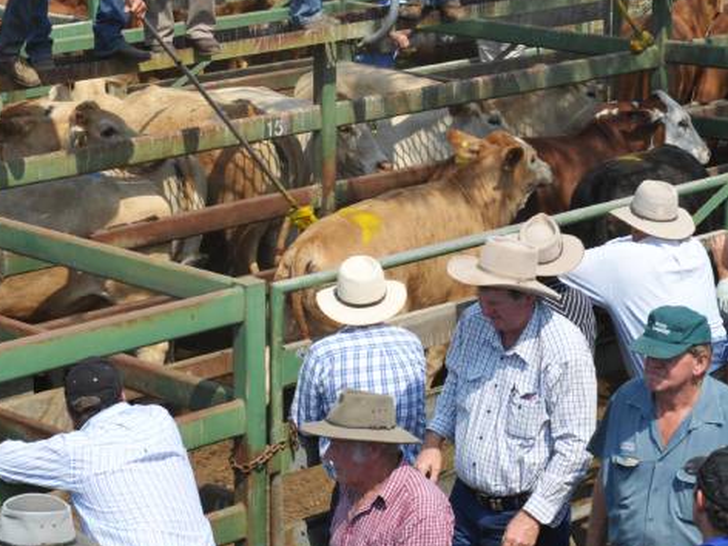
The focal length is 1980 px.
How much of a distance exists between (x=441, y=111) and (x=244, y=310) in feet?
19.6

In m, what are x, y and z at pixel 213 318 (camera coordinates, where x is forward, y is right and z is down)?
(6.63, -0.50, 0.15)

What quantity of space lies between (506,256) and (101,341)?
4.32ft

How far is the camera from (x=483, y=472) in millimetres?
6287

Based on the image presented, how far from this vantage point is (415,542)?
552cm

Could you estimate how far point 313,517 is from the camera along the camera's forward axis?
25.6ft

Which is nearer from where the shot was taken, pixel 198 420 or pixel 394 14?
pixel 198 420

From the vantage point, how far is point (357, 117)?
10.8m

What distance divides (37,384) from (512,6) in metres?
4.23

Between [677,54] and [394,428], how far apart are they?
7.31 metres

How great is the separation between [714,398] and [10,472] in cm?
205

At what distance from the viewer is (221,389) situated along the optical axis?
693 cm

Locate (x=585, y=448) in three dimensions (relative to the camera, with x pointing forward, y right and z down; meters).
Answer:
(6.20, 0.69, 0.54)

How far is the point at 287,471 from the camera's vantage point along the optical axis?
7341mm

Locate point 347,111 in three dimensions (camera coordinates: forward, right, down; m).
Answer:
(10.75, -0.09, -0.88)

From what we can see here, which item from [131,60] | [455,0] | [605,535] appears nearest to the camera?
[605,535]

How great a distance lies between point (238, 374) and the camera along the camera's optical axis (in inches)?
268

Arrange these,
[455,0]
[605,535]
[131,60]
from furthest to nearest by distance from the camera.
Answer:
1. [455,0]
2. [131,60]
3. [605,535]

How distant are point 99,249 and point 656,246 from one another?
2.02m

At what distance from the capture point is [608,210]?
7.88 metres

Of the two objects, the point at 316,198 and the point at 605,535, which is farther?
the point at 316,198

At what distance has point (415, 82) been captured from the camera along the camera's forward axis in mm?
12482

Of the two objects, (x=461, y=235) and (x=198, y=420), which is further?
(x=461, y=235)
